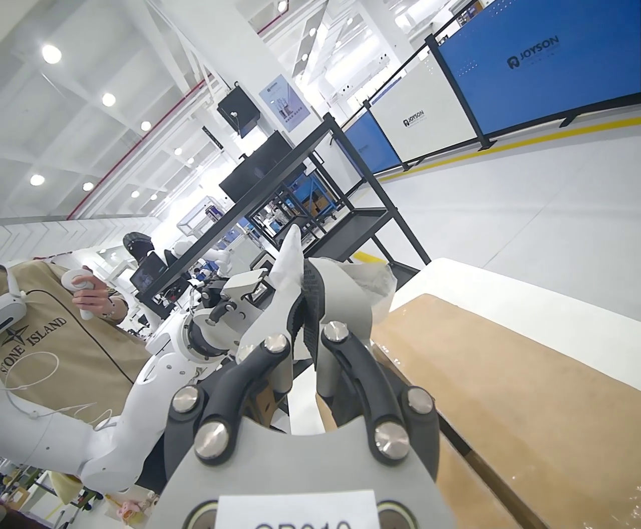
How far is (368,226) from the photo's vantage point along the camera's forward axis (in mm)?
866

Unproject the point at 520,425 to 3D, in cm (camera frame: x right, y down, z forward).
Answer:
(17.0, 12.5, 18.9)

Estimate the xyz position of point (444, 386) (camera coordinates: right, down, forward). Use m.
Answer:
(0.139, 0.121, 0.252)

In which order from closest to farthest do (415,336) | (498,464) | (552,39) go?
(498,464)
(415,336)
(552,39)

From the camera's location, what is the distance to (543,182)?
4.731ft

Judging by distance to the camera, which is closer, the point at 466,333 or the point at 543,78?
the point at 466,333

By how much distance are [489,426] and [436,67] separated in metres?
2.92

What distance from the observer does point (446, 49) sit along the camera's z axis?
1.90m

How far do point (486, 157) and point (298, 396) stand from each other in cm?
266.2

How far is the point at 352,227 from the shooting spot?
0.98m

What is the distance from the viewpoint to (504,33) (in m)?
1.51

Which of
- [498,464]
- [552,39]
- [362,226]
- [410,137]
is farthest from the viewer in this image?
[410,137]

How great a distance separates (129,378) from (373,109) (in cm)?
363.0

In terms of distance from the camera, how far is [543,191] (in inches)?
54.70

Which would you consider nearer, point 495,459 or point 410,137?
point 495,459

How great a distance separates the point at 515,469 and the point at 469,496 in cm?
3.9

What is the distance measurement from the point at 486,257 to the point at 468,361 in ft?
4.40

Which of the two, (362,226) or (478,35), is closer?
(362,226)

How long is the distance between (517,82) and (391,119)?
1464mm

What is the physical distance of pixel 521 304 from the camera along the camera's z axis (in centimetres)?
44.0

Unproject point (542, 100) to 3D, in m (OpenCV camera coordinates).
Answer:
(1.759, -1.292, 1.655)

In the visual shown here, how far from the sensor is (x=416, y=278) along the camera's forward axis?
2.292 feet

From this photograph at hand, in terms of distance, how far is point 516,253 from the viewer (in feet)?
3.99
